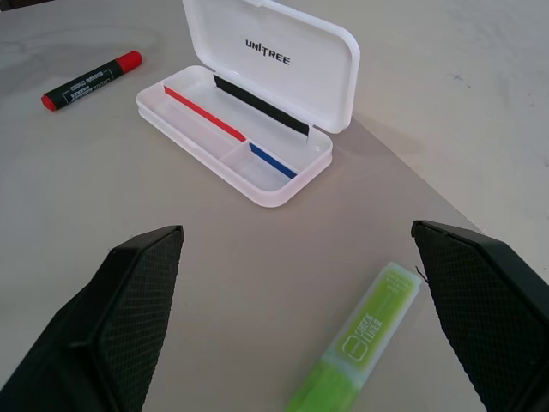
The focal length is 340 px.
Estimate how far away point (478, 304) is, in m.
0.072
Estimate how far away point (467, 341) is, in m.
0.075
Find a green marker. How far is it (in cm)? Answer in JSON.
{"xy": [360, 342], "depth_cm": 18.6}
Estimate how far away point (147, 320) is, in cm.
7.4
